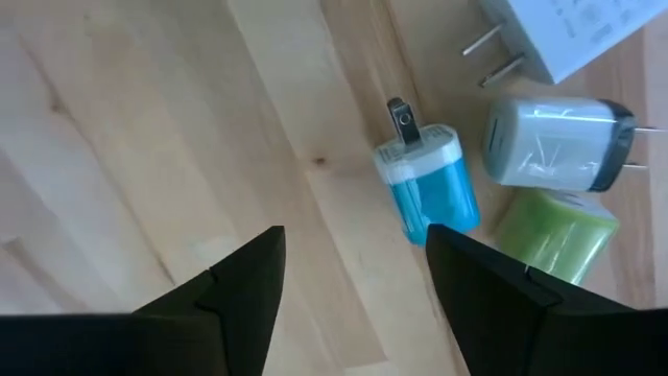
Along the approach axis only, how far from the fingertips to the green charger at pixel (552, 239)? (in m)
Approximately 0.011 m.
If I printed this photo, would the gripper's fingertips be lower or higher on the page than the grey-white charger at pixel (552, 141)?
In the photo, the gripper's fingertips appear lower than the grey-white charger at pixel (552, 141).
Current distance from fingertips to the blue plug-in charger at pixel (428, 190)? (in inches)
Approximately 1.1 in.
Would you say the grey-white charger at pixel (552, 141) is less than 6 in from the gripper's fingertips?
Yes
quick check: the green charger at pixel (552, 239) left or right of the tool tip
Should be right.
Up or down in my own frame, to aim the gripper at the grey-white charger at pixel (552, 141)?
You'd move up.
